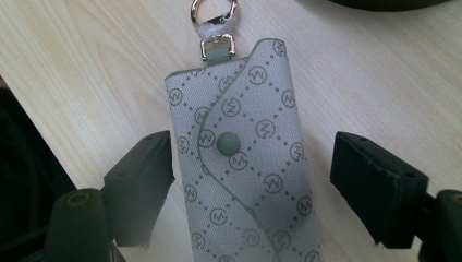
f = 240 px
> If this photo were flipped upside down, would the pouch appear below the metal clasp?
no
> A scanner reads this picture one horizontal line at a time, beginning with the top line. Which of the pouch or the metal clasp does it reach first?
the metal clasp
